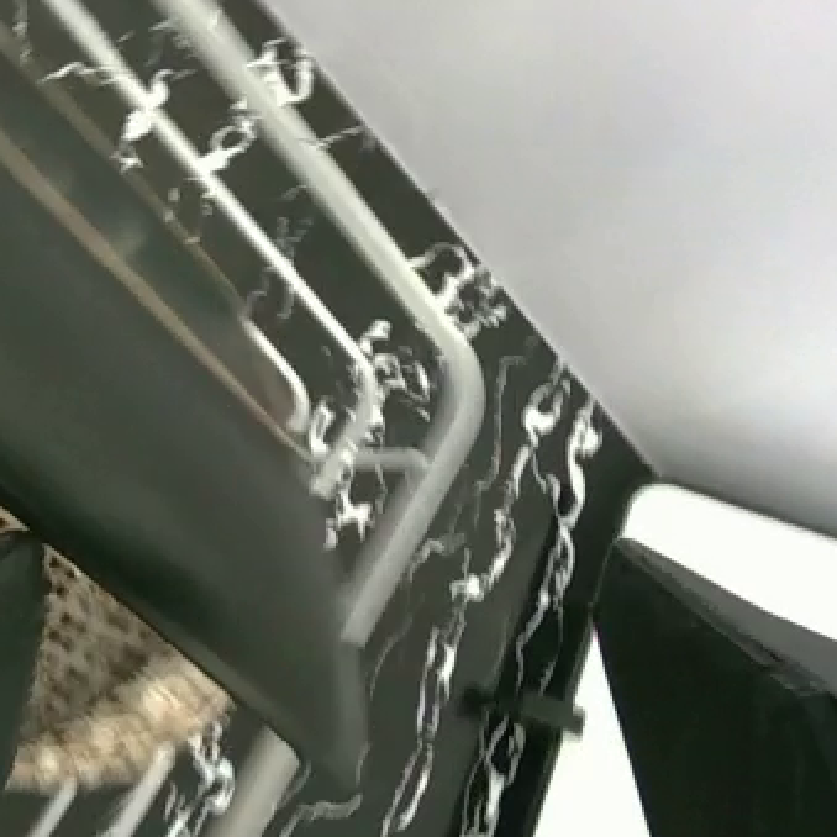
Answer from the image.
With respect to the fingers, the dish rack at column 378, row 571 is located on the right.
Measured along the approach axis, the fingertips are short of the dish rack at column 378, row 571 by 14.5 cm.
